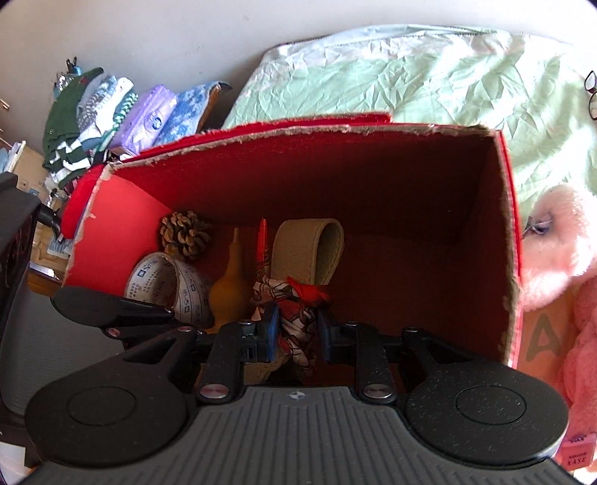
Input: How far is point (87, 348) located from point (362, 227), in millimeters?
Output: Approximately 205 mm.
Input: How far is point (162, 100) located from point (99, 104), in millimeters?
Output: Approximately 170 mm.
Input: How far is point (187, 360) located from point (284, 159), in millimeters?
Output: Approximately 120 mm.
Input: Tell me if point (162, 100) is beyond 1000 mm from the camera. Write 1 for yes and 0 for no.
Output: 0
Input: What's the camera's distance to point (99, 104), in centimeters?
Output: Approximately 44.5 cm.
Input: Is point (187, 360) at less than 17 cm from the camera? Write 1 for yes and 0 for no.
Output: 1
